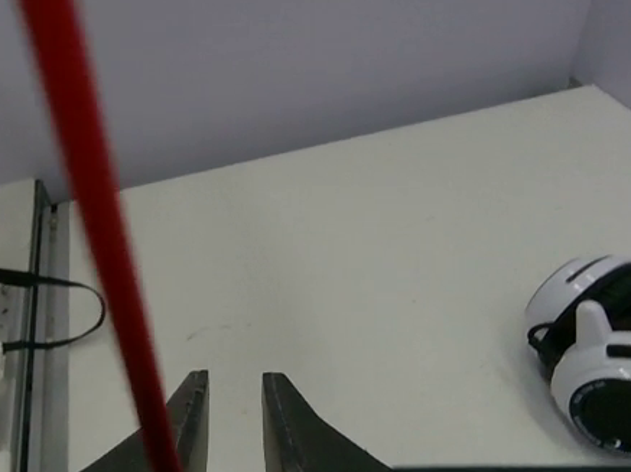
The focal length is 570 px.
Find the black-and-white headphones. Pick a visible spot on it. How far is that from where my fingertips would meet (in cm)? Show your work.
Where the fingertips would meet: pixel (234, 385), depth ≈ 14.9 cm
Black-and-white headphones: pixel (608, 342), depth ≈ 36.1 cm
Forward = object depth - fingertip depth = 36.1 - 14.9 = 21.2 cm
Right of the fingertips ≈ 23.7 cm
Down from the fingertips ≈ 0.7 cm
Total distance = √(forward² + right² + down²) = √(21.2² + 23.7² + 0.7²) = 31.8 cm
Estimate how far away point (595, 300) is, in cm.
38.1
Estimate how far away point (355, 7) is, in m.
0.652
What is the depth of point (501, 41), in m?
0.716
